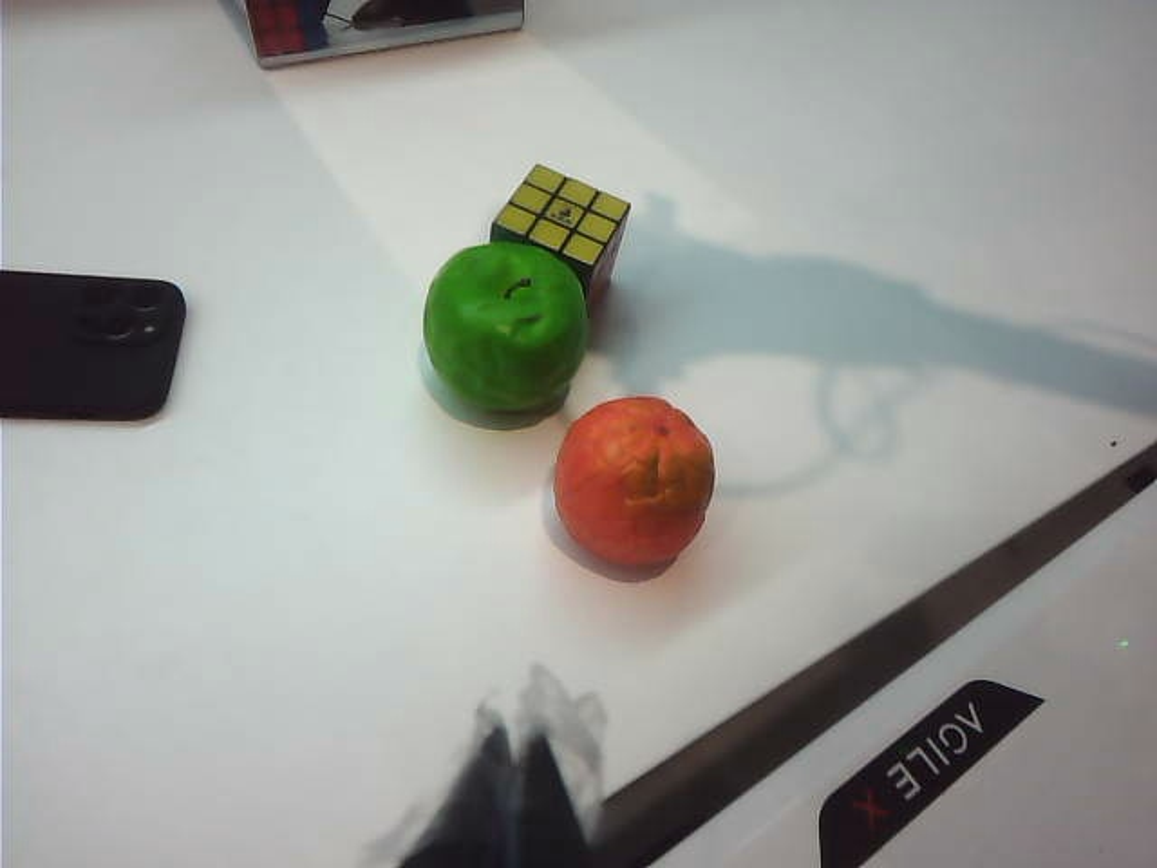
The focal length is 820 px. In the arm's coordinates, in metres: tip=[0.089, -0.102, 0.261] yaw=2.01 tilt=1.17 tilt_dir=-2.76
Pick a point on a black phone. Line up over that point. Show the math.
Black phone: pixel (91, 344)
Where the gripper would land: below the image
Error right in the image ≈ -0.200 m
Error up in the image ≈ 0.238 m
Image right, in the arm's axes = (cos(yaw), sin(yaw)) = (cos(2.01), sin(2.01)) = (-0.425, 0.905)
Image up, in the arm's axes = (-sin(yaw), cos(yaw)) = (-0.905, -0.425)
Move = error right * image right + error up * image up = -0.200 * (-0.425, 0.905) + 0.238 * (-0.905, -0.425) = (-0.130, -0.282) m
Target = tip + move = (0.089, -0.102) + (-0.130, -0.282) = (-0.041, -0.384) m
Distance to move = sqrt((-0.130)^2 + (-0.282)^2) = 0.311 m
Lined up to begin with (within 0.02 m)? 0.311 >= 0.02, so no
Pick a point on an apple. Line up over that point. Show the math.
Apple: pixel (637, 462)
Where the gripper would land: below the image
Error right in the image ≈ 0.050 m
Error up in the image ≈ 0.170 m
Image right, in the arm's axes = (cos(yaw), sin(yaw)) = (cos(2.01), sin(2.01)) = (-0.425, 0.905)
Image up, in the arm's axes = (-sin(yaw), cos(yaw)) = (-0.905, -0.425)
Move = error right * image right + error up * image up = 0.050 * (-0.425, 0.905) + 0.170 * (-0.905, -0.425) = (-0.175, -0.027) m
Target = tip + move = (0.089, -0.102) + (-0.175, -0.027) = (-0.086, -0.129) m
Distance to move = sqrt((-0.175)^2 + (-0.027)^2) = 0.177 m
Lined up to begin with (within 0.02 m)? 0.177 >= 0.02, so no
